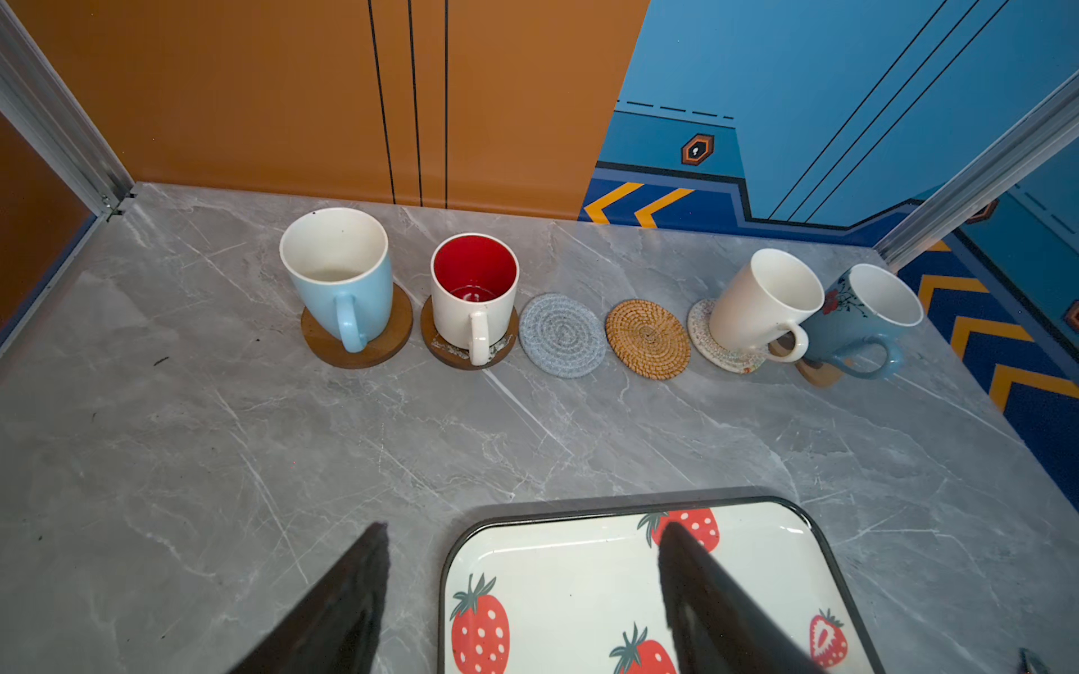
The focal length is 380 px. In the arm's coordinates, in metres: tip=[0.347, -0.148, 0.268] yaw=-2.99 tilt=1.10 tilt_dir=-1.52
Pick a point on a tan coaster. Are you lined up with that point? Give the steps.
Tan coaster: at (646, 333)
Going straight down, the gripper lands at: (461, 601)
Gap right in the image: about 0.202 m
Gap up in the image: about 0.255 m
Image right, in the arm's axes = (cos(yaw), sin(yaw)) = (cos(-2.99), sin(-2.99)) = (-0.989, -0.151)
Image up, in the arm's axes = (-sin(yaw), cos(yaw)) = (0.151, -0.989)
Move = gap right * image right + gap up * image up = 0.202 * (-0.989, -0.151) + 0.255 * (0.151, -0.989) = (-0.161, -0.283) m
Goal = tip + move = (0.347, -0.148) + (-0.161, -0.283) = (0.186, -0.431) m
Length of the move = sqrt((-0.161)^2 + (-0.283)^2) = 0.326 m
Lined up (within 0.02 m)? 0.326 >= 0.02, so no
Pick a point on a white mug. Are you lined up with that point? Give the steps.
White mug: at (751, 298)
Going straight down, the gripper lands at: (461, 601)
Gap right in the image: about 0.276 m
Gap up in the image: about 0.245 m
Image right, in the arm's axes = (cos(yaw), sin(yaw)) = (cos(-2.99), sin(-2.99)) = (-0.989, -0.151)
Image up, in the arm's axes = (-sin(yaw), cos(yaw)) = (0.151, -0.989)
Move = gap right * image right + gap up * image up = 0.276 * (-0.989, -0.151) + 0.245 * (0.151, -0.989) = (-0.236, -0.284) m
Goal = tip + move = (0.347, -0.148) + (-0.236, -0.284) = (0.111, -0.432) m
Length of the move = sqrt((-0.236)^2 + (-0.284)^2) = 0.369 m
Lined up (within 0.02 m)? 0.369 >= 0.02, so no
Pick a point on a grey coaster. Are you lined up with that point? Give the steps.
Grey coaster: at (563, 340)
Going straight down, the gripper lands at: (461, 601)
Gap right in the image: about 0.095 m
Gap up in the image: about 0.234 m
Image right, in the arm's axes = (cos(yaw), sin(yaw)) = (cos(-2.99), sin(-2.99)) = (-0.989, -0.151)
Image up, in the arm's axes = (-sin(yaw), cos(yaw)) = (0.151, -0.989)
Move = gap right * image right + gap up * image up = 0.095 * (-0.989, -0.151) + 0.234 * (0.151, -0.989) = (-0.059, -0.246) m
Goal = tip + move = (0.347, -0.148) + (-0.059, -0.246) = (0.288, -0.394) m
Length of the move = sqrt((-0.059)^2 + (-0.246)^2) = 0.253 m
Lined up (within 0.02 m)? 0.253 >= 0.02, so no
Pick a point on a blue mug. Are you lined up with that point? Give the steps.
Blue mug: at (335, 244)
Going straight down, the gripper lands at: (461, 601)
Gap right in the image: about -0.144 m
Gap up in the image: about 0.253 m
Image right, in the arm's axes = (cos(yaw), sin(yaw)) = (cos(-2.99), sin(-2.99)) = (-0.989, -0.151)
Image up, in the arm's axes = (-sin(yaw), cos(yaw)) = (0.151, -0.989)
Move = gap right * image right + gap up * image up = -0.144 * (-0.989, -0.151) + 0.253 * (0.151, -0.989) = (0.181, -0.228) m
Goal = tip + move = (0.347, -0.148) + (0.181, -0.228) = (0.528, -0.376) m
Length of the move = sqrt(0.181^2 + (-0.228)^2) = 0.291 m
Lined up (within 0.02 m)? 0.291 >= 0.02, so no
